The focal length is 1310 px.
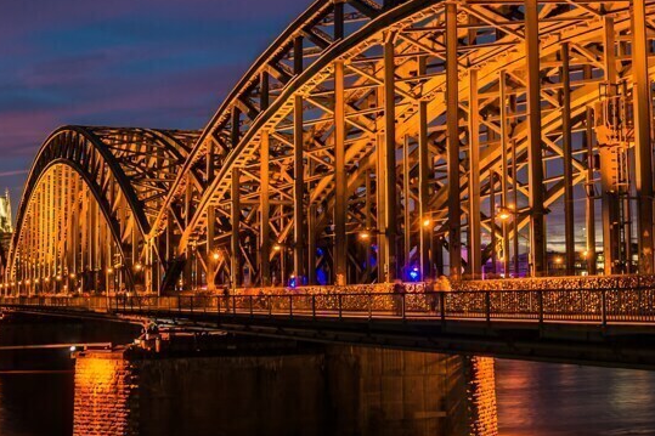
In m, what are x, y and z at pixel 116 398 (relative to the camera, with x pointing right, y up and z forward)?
(-7.73, -6.63, 48.39)

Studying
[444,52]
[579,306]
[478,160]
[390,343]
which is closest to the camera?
[579,306]

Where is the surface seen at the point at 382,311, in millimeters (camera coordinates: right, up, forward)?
(1507, -2564, 35919)

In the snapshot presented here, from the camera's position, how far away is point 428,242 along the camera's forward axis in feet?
184

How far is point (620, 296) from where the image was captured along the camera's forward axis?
2620cm

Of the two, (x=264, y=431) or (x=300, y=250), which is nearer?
(x=264, y=431)

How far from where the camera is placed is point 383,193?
162ft

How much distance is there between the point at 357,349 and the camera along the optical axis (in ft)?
158

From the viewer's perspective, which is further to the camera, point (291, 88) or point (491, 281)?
point (291, 88)

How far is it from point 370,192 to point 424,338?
42.0 m

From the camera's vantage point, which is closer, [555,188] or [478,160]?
[478,160]

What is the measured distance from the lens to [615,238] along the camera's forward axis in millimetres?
37477

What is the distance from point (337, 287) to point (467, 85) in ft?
54.6

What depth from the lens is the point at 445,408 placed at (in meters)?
50.8

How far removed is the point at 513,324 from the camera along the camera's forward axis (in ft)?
90.7

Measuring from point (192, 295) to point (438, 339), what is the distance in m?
27.3

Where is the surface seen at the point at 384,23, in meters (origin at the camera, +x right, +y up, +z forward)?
(2.22, 7.53, 50.41)

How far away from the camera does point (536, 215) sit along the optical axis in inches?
1540

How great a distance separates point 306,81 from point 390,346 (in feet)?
86.9

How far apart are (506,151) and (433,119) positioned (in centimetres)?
1292

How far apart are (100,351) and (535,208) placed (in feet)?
63.5

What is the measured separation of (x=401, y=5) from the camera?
49.0m

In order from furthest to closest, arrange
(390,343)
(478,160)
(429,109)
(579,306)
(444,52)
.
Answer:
(429,109), (444,52), (478,160), (390,343), (579,306)
